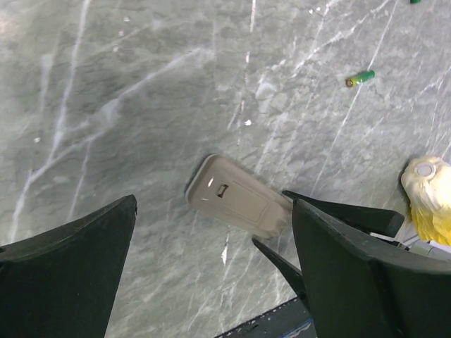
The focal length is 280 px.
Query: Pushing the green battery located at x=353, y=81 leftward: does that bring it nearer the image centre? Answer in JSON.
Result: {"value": "yes"}
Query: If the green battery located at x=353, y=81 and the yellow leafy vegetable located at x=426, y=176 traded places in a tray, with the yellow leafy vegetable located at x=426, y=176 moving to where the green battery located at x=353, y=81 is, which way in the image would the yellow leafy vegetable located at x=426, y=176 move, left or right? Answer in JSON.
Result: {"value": "left"}
